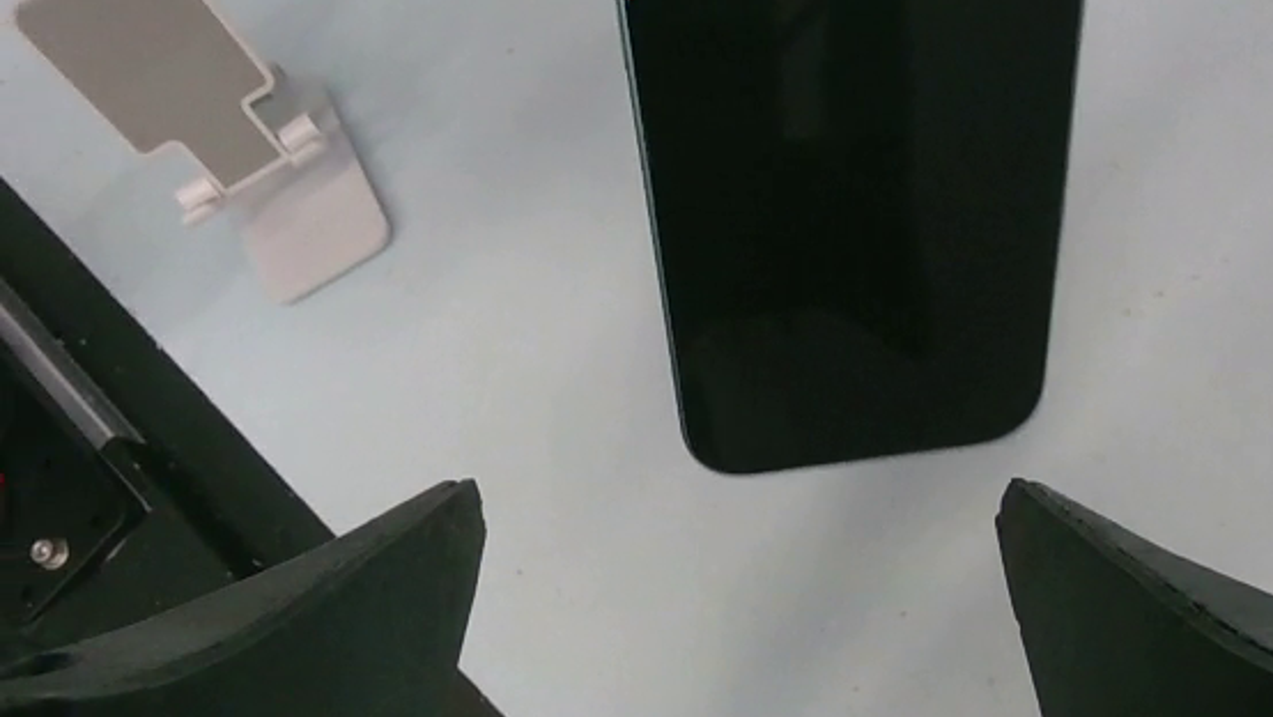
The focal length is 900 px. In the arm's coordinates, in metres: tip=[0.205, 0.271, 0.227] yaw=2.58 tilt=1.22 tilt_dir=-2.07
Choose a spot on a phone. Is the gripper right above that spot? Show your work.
Phone: pixel (855, 79)
Where the gripper would land: (829, 612)
Gap right in the picture ≈ 0.023 m
Gap up in the picture ≈ 0.061 m
Picture right, in the arm's axes = (cos(yaw), sin(yaw)) = (cos(2.58), sin(2.58)) = (-0.846, 0.533)
Picture up, in the arm's axes = (-sin(yaw), cos(yaw)) = (-0.533, -0.846)
Move = gap right × picture right + gap up × picture up = 0.023 × (-0.846, 0.533) + 0.061 × (-0.533, -0.846) = (-0.052, -0.039) m
Target = tip + move = (0.205, 0.271) + (-0.052, -0.039) = (0.153, 0.232) m
Distance to move = √((-0.052)² + (-0.039)²) = 0.065 m
Lined up (within 0.02 m)? 0.065 ≥ 0.02, so no
